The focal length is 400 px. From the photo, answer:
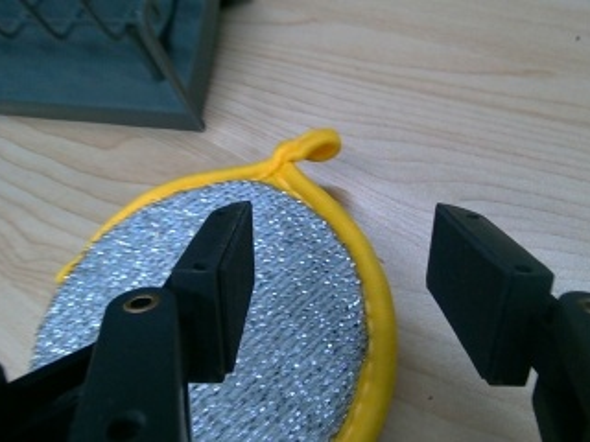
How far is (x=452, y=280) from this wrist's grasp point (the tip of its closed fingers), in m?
0.033

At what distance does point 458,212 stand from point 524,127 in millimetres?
89

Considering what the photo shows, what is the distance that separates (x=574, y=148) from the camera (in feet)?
0.488

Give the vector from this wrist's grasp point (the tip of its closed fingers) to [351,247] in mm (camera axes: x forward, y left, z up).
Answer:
(18, -5, -2)

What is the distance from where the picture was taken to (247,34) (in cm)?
21.1

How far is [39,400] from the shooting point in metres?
0.064

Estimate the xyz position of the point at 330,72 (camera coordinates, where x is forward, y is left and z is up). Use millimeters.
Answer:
(188, -17, 70)

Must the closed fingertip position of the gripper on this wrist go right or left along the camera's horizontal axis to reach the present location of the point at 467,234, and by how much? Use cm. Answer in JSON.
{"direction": "right", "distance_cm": 2.4}

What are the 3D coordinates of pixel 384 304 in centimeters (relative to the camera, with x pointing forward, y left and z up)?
(11.8, -2.7, -2.5)

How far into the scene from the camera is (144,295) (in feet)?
0.235

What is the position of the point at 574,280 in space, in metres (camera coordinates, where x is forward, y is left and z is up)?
(0.131, -0.094, -0.020)

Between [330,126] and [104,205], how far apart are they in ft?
0.353

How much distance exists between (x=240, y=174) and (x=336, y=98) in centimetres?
5.7

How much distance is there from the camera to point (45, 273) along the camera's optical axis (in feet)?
0.575

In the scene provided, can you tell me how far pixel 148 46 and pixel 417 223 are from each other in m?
0.123

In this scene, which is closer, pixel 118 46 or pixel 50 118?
pixel 118 46

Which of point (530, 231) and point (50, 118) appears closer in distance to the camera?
point (530, 231)

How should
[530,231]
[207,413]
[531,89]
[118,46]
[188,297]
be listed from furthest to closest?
[118,46]
[531,89]
[530,231]
[207,413]
[188,297]

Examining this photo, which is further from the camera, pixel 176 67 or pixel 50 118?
pixel 50 118

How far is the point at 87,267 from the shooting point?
0.135 m

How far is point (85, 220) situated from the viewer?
18.2 cm

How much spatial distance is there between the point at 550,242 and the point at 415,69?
94 millimetres

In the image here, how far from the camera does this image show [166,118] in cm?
18.6

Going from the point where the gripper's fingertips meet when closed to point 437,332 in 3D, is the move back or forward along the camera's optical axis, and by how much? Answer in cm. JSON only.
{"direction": "forward", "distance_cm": 2.2}

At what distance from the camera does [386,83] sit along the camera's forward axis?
0.178 metres

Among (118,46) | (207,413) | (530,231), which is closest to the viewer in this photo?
(207,413)

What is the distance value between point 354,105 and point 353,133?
1.5 cm
